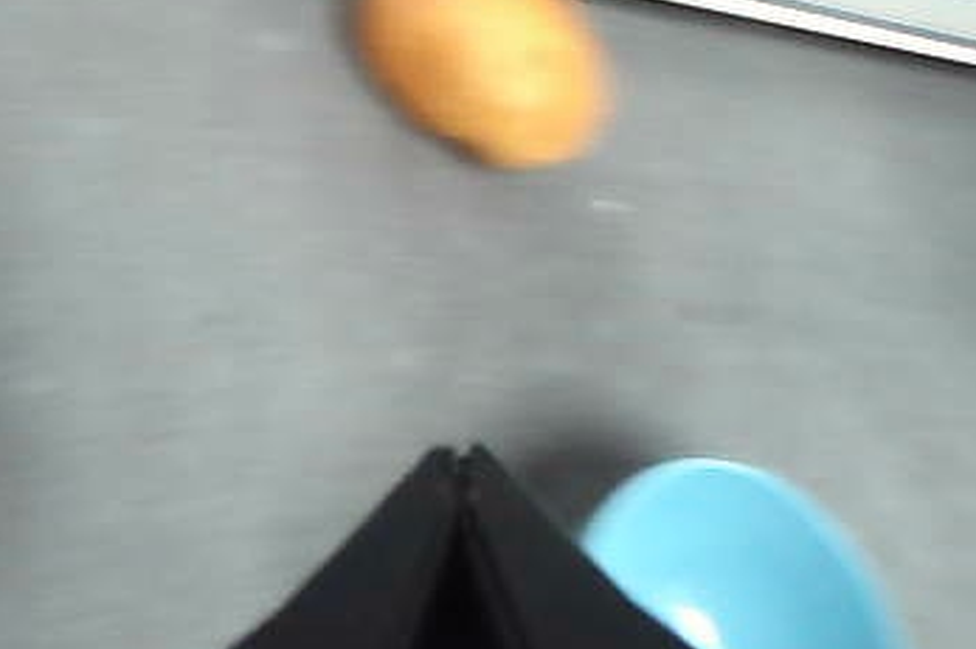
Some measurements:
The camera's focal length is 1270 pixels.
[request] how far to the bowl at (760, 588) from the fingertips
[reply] 298 mm.
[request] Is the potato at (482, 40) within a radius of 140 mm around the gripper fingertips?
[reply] No.
